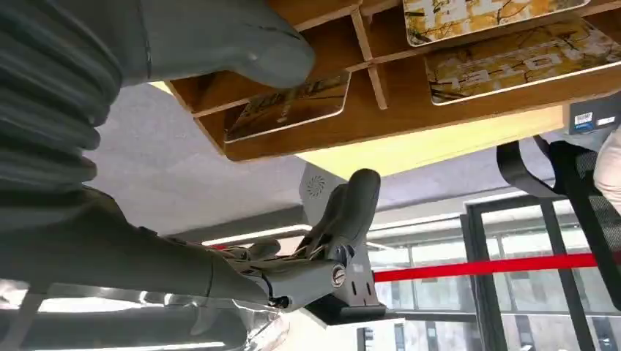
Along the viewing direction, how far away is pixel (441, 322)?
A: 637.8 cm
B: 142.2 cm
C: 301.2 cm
C
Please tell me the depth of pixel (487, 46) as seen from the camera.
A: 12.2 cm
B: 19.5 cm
A
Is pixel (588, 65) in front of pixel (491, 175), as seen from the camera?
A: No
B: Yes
B
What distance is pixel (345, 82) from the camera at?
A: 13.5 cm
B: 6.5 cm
A
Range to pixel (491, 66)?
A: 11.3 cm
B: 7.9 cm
A
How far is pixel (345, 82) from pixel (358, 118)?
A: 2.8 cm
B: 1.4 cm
A
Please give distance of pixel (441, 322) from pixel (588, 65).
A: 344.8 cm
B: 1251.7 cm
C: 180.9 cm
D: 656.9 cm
A
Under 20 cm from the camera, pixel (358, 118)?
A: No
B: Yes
B
